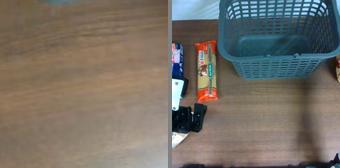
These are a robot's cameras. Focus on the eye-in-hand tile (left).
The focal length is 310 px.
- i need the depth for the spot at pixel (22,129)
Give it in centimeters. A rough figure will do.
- 43 centimeters
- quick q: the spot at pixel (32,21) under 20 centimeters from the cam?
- no
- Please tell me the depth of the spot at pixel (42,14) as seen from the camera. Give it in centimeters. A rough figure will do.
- 48 centimeters
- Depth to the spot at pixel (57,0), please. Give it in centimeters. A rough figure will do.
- 47 centimeters
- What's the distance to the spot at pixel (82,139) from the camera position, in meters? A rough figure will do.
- 0.45 meters
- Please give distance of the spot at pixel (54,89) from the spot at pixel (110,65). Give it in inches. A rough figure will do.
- 4 inches
